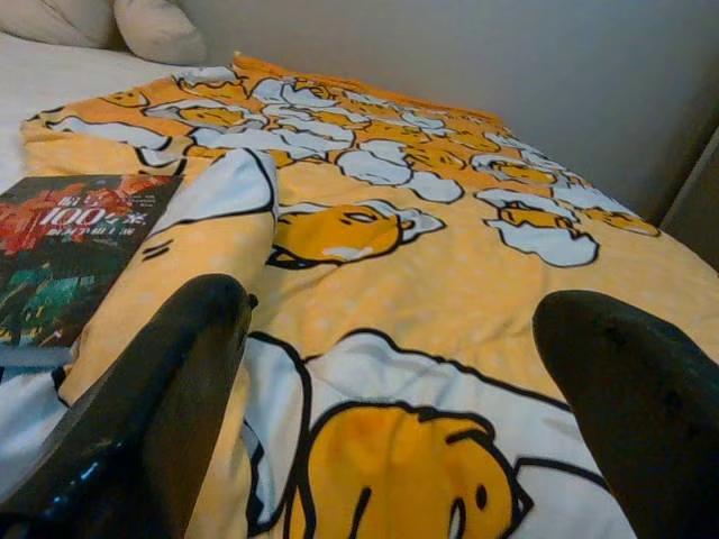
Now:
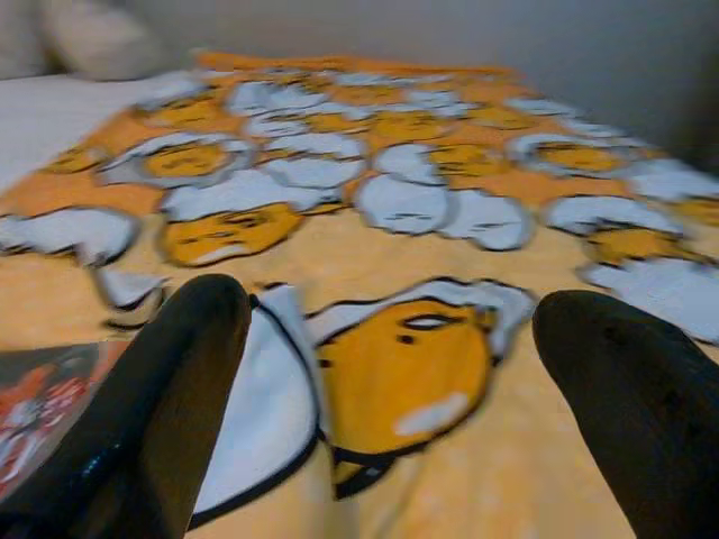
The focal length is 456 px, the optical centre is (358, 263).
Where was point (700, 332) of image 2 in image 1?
[553, 260]
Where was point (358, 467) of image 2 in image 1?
[293, 260]
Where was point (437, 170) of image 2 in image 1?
[408, 158]
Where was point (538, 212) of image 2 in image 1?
[476, 192]
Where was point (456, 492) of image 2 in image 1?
[351, 282]
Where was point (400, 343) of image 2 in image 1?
[341, 222]
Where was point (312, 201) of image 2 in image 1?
[304, 155]
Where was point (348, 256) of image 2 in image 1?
[321, 184]
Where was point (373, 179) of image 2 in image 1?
[355, 153]
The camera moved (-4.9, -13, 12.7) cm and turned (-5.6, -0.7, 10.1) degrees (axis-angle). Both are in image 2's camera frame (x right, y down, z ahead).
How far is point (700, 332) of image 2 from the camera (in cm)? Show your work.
Match in image 1: (553, 260)
Lens distortion: small
With the camera's turn undone = (553, 260) rotated by (5.6, 0.7, -10.1) degrees = (554, 180)
Shift in y = 180 − 332 = -152 px
Pixels from centre = 180 − 263 = -83 px
Depth = (focal length × move down − pixels from centre × move ahead) / shift = (456 × (-13) − (-83) × 12.7) / (-152) = (-5928 − (-1054.1)) / (-152) = -4873.9 / (-152) = 32.1 cm
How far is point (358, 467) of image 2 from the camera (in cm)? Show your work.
Match in image 1: (293, 260)
Lens distortion: small
With the camera's turn undone = (293, 260) rotated by (5.6, 0.7, -10.1) degrees = (295, 227)
Shift in y = 227 − 467 = -240 px
Pixels from centre = 227 − 263 = -36 px
Depth = (focal length × move down − pixels from centre × move ahead) / shift = (456 × (-13) − (-36) × 12.7) / (-240) = (-5928 − (-457.2)) / (-240) = -5470.8 / (-240) = 22.8 cm
